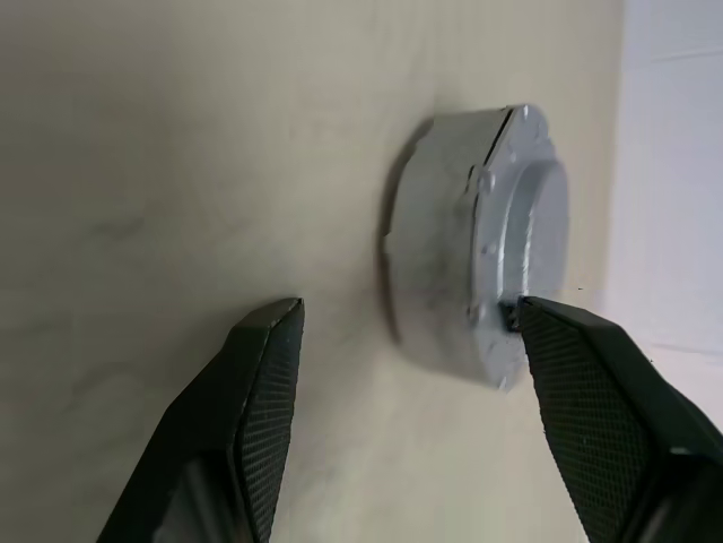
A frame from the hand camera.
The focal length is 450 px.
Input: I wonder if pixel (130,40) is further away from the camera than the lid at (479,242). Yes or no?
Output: no
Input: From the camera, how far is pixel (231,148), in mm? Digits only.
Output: 87
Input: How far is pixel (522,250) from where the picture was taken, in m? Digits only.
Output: 0.112
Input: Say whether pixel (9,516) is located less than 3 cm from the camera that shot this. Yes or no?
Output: no
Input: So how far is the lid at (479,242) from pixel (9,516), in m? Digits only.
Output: 0.101
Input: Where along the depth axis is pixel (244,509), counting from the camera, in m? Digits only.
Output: 0.062
